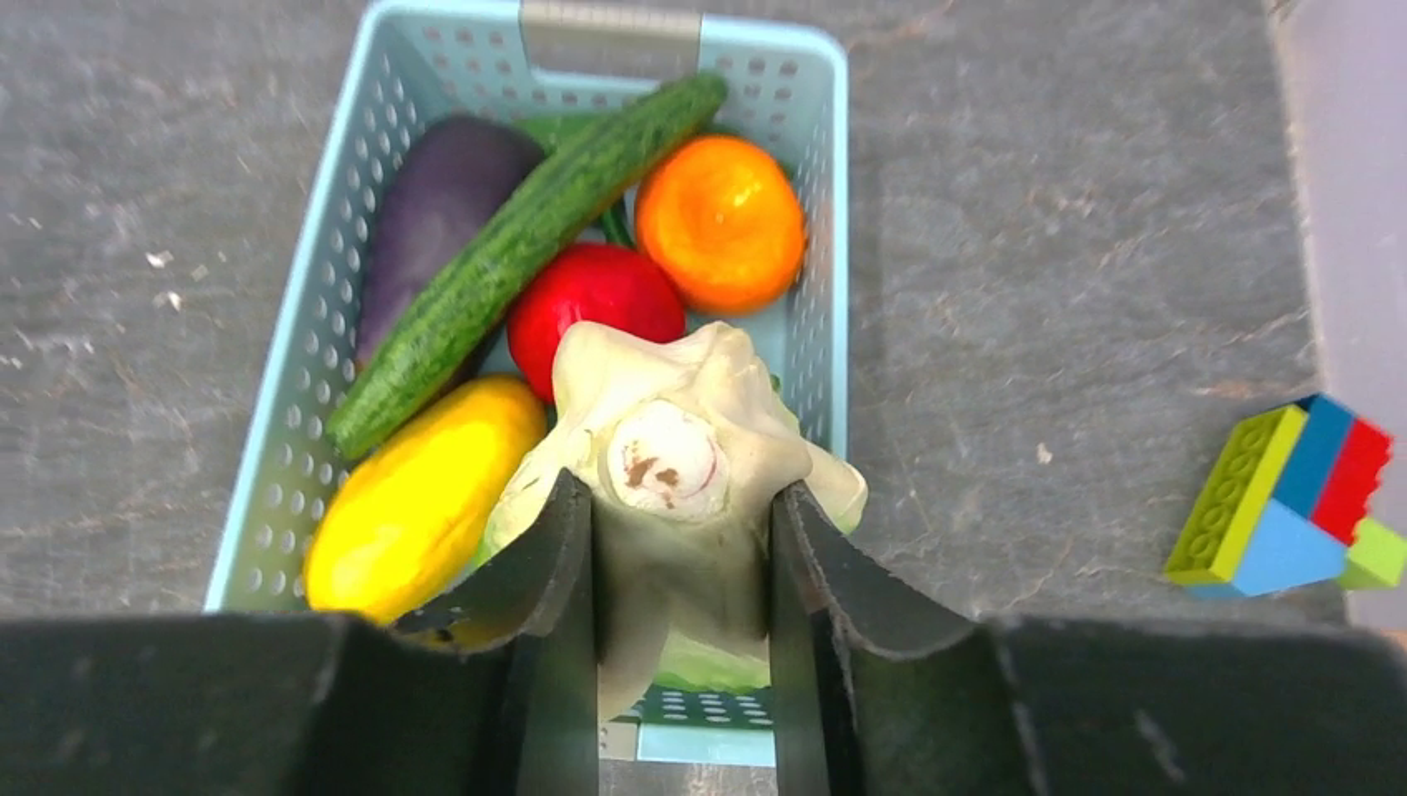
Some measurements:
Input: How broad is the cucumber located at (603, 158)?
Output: roughly 27 millimeters
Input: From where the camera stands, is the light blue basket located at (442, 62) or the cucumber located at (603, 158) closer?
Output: the cucumber
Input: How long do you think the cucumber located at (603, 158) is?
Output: roughly 209 millimeters
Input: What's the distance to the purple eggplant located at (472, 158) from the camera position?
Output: roughly 297 millimeters
